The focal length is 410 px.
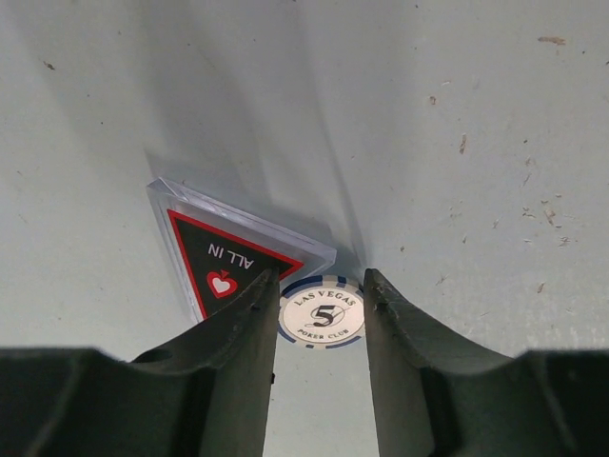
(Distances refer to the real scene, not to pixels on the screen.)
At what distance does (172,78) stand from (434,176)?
3.68 inches

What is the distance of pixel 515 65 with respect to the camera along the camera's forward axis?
0.386 ft

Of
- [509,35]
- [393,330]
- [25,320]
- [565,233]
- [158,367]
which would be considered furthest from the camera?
[25,320]

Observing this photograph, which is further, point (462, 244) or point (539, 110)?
point (462, 244)

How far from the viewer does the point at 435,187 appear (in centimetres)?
13.7

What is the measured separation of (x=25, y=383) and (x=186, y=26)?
12.3 centimetres

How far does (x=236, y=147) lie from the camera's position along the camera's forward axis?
0.144 meters

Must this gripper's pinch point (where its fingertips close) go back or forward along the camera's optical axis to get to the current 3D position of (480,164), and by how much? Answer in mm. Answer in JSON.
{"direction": "back", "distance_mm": 18}

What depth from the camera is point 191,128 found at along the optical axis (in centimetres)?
14.4

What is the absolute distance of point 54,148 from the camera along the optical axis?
6.20 inches

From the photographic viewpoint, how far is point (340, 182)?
0.469ft

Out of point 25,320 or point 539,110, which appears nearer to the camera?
point 539,110

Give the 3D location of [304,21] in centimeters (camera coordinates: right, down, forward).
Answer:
(0.0, -6.3, 12.4)

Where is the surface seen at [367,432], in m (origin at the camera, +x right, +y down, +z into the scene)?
(0.030, 0.097, 0.192)

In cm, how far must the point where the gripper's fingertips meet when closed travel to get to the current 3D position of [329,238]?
1.6

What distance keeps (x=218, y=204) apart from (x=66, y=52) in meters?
0.071

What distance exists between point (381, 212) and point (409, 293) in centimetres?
3.6

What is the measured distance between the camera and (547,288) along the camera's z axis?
0.145 meters

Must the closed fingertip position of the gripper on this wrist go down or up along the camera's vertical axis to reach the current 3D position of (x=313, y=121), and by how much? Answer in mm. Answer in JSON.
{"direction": "up", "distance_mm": 55}

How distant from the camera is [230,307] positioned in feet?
0.356

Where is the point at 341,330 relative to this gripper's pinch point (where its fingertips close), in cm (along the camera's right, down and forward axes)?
(0.8, 2.1, 1.2)

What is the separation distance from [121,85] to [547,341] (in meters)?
0.184

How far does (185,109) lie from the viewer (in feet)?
0.465

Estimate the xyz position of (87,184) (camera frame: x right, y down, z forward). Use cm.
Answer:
(-8.3, -1.7, 16.1)

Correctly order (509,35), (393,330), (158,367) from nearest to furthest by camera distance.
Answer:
(158,367) → (393,330) → (509,35)
